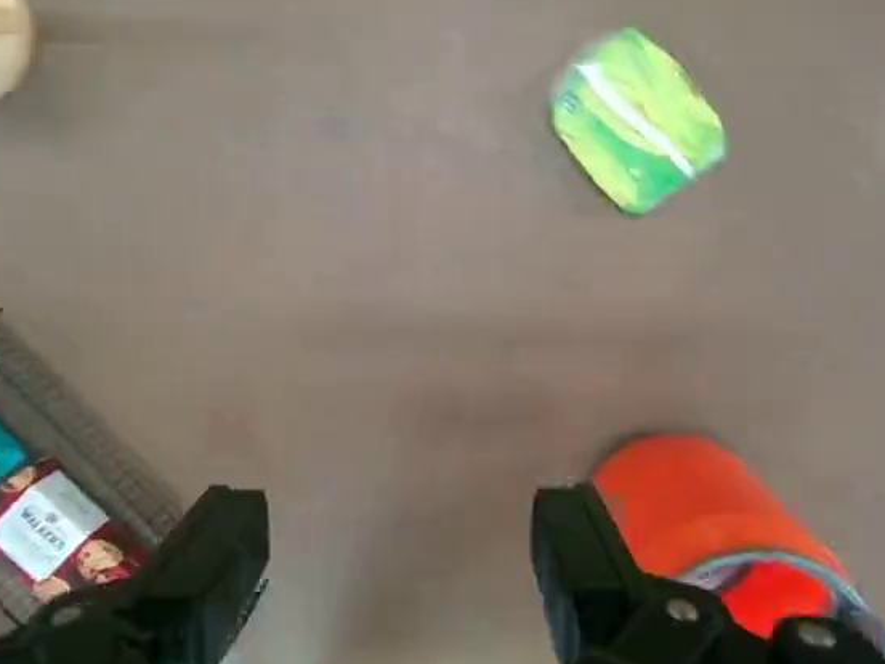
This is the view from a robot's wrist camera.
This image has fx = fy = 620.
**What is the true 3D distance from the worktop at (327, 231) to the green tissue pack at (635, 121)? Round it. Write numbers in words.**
Twenty-nine centimetres

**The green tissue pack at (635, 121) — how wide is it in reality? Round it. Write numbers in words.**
Twelve centimetres

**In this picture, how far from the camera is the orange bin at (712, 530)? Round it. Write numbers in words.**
Forty-four centimetres

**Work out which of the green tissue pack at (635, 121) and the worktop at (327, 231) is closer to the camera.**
The green tissue pack

